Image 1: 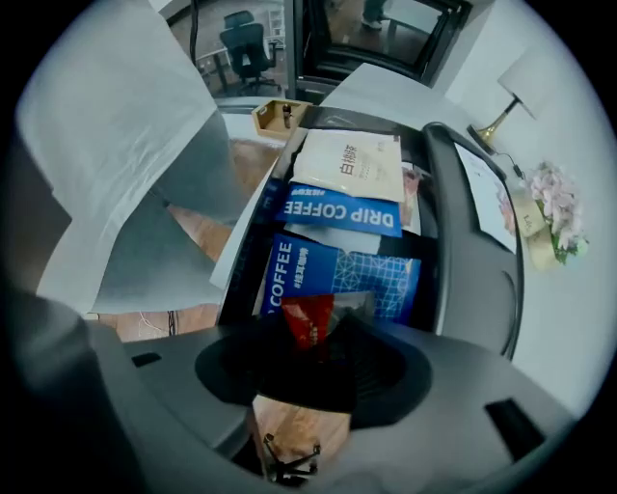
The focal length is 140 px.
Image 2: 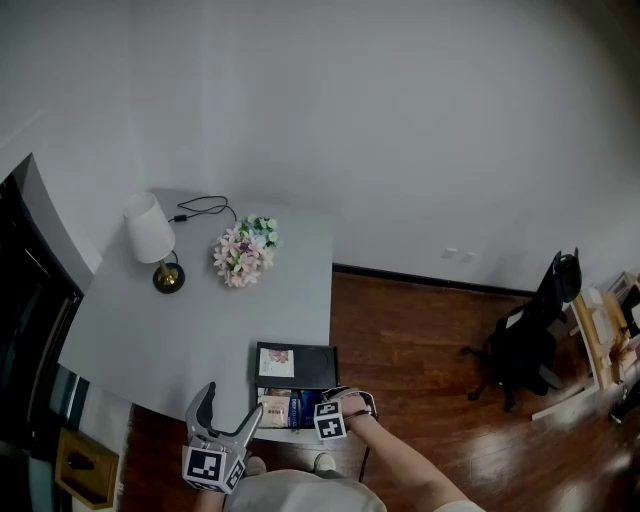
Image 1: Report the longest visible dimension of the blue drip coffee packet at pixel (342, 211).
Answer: Roughly 95 mm
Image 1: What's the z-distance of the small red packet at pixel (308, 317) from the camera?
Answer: Roughly 84 mm
